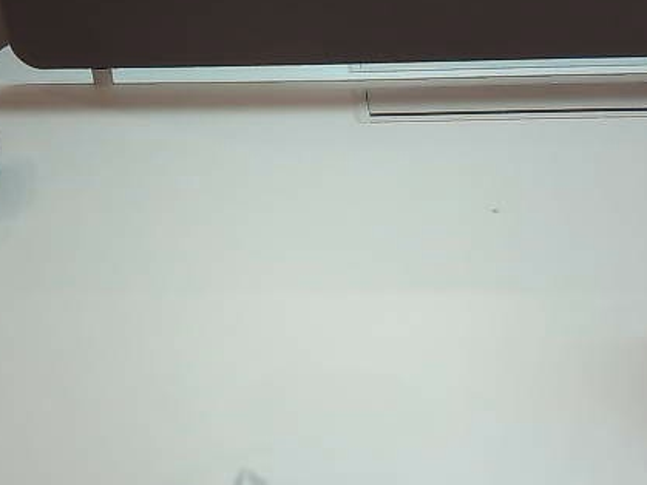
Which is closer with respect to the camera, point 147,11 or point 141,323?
point 141,323

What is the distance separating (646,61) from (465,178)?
394 mm

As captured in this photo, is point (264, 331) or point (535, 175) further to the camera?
point (535, 175)

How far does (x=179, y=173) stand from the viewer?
0.604 metres

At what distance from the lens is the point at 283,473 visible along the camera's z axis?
0.300 metres

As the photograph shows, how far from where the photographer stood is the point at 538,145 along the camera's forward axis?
2.127ft

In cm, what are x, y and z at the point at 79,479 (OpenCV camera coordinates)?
(-10.6, 10.3, 29.6)

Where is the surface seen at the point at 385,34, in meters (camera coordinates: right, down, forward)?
(0.069, -0.233, 0.807)

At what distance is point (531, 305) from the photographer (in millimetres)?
418

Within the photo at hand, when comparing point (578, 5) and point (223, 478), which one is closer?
point (223, 478)

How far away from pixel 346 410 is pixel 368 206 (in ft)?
0.765

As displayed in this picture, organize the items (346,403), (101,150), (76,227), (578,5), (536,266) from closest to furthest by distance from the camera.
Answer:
(346,403), (536,266), (76,227), (101,150), (578,5)

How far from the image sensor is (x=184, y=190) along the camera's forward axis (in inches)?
22.45

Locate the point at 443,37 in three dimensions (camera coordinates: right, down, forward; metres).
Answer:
(0.134, -0.228, 0.808)

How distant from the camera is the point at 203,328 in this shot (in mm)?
398

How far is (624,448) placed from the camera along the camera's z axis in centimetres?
31.5

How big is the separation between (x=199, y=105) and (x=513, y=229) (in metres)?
0.404

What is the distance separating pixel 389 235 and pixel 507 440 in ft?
0.673

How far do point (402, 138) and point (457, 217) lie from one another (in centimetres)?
16.9

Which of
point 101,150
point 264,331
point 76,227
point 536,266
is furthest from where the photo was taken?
point 101,150

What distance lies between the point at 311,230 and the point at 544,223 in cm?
16.6

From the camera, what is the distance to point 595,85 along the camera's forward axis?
2.651 feet

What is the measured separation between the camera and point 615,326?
0.398 meters
